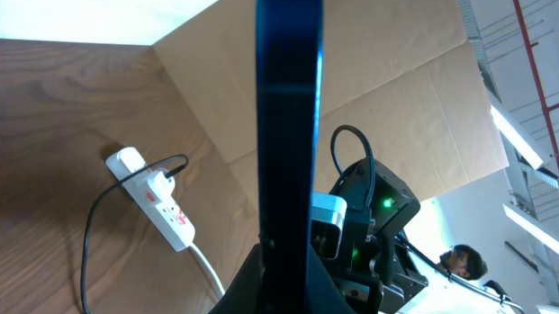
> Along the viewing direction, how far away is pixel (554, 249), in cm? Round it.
About 333 cm
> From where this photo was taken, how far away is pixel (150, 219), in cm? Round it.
About 51 cm
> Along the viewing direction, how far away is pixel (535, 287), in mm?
About 3972 mm
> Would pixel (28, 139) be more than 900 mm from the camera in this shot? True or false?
False
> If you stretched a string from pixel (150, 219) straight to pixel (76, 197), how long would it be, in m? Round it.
About 0.13 m
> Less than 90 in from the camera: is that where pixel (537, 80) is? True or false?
False
